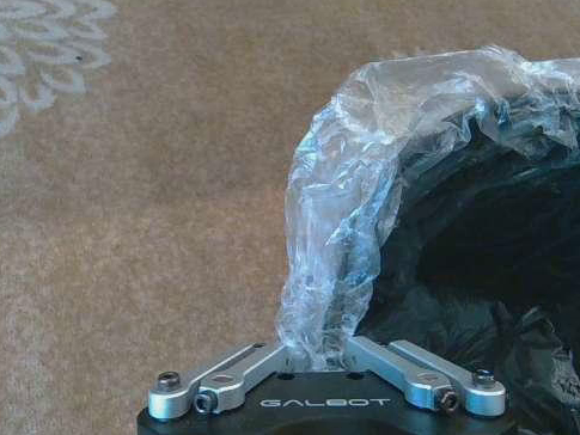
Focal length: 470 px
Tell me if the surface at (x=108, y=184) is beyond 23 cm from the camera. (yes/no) yes
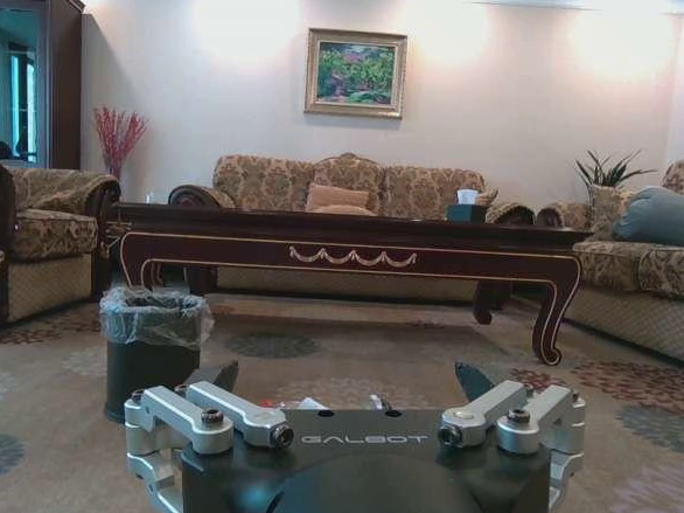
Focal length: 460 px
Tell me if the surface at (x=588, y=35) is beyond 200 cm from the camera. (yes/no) yes
